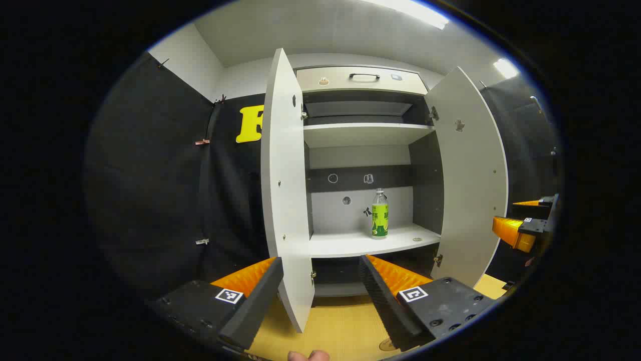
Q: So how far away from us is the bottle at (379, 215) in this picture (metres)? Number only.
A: 0.547
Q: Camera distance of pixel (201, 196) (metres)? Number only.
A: 0.812
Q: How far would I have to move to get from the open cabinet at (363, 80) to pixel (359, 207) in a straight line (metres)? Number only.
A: 0.615
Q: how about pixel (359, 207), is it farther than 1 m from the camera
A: No.
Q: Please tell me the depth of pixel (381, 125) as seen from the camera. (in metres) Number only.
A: 0.480
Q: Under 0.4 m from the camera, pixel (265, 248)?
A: No.
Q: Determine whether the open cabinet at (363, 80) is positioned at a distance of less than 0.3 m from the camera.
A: No.
